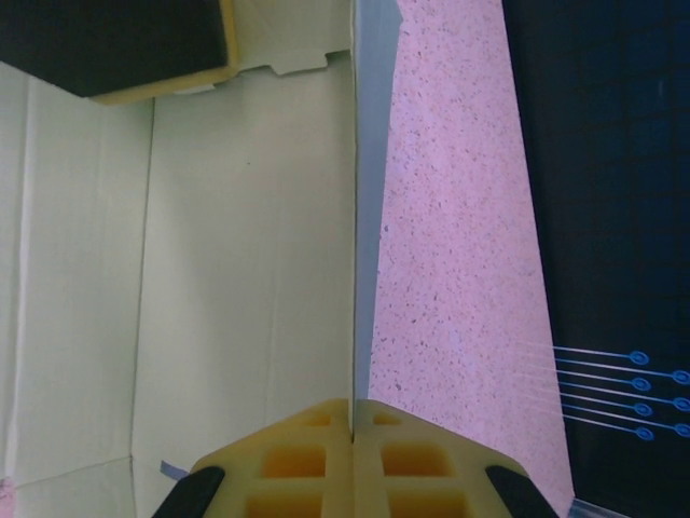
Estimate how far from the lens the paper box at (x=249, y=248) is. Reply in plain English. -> The camera sees the paper box at (x=249, y=248) at a depth of 0.146 meters.
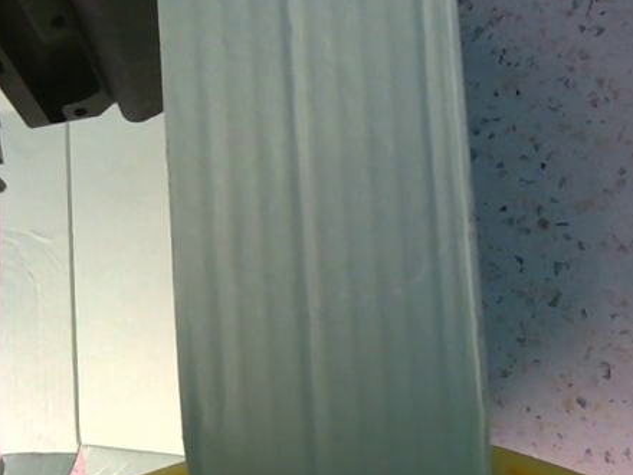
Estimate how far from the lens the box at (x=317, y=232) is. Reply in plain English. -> The camera sees the box at (x=317, y=232) at a depth of 0.068 meters.
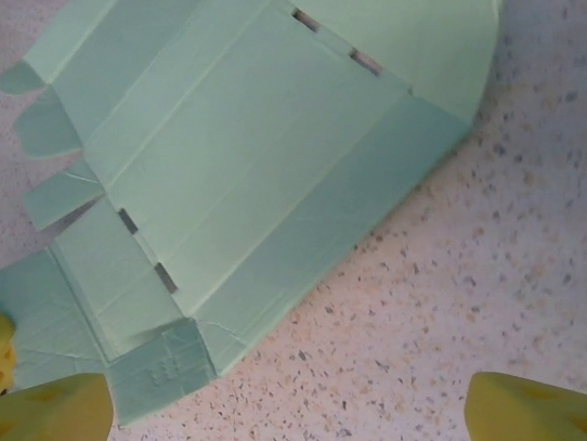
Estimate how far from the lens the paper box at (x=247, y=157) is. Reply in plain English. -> The camera sees the paper box at (x=247, y=157) at a depth of 0.227 meters.
